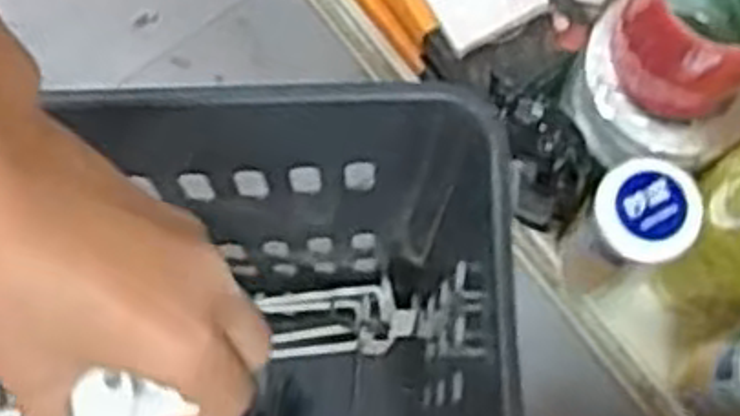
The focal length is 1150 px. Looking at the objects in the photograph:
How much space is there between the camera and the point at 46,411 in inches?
14.32

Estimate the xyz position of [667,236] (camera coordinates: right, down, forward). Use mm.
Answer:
(176, 17, 674)

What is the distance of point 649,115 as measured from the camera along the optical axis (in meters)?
0.705

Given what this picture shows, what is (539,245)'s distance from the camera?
876 millimetres

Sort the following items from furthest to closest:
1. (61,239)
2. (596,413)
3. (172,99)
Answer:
(596,413) > (172,99) > (61,239)

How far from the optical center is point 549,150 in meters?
0.750

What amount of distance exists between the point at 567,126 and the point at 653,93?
7.8 centimetres

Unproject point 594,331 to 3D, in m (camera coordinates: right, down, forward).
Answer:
(0.168, 0.092, 0.855)

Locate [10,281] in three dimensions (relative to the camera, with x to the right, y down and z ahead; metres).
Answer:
(-0.098, 0.020, 0.318)

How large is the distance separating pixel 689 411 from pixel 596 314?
0.096m

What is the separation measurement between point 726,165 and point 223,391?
0.417 m

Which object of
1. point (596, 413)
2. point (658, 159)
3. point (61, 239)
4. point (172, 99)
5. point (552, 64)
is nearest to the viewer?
point (61, 239)

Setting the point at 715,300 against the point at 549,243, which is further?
the point at 549,243

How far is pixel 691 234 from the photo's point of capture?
67.2 cm

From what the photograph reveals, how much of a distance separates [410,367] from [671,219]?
11.01 inches

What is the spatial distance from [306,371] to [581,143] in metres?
0.290

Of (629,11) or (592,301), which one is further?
(592,301)

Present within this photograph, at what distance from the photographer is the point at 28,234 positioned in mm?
316

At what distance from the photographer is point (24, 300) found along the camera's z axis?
32.2 centimetres

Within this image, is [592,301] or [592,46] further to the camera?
[592,301]

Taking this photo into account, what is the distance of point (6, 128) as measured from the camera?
1.022 feet

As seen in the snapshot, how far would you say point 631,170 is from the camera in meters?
0.693
